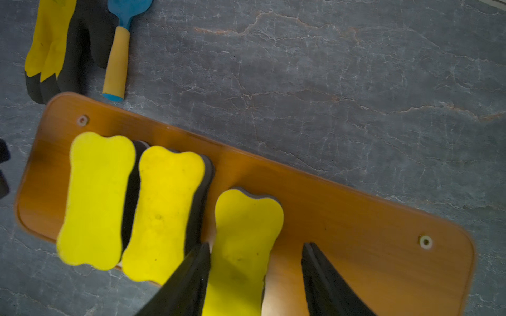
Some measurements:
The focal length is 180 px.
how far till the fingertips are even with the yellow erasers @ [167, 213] About 1.1cm.
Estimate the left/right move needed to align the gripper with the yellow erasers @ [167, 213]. My estimate is 4.9cm to the left.
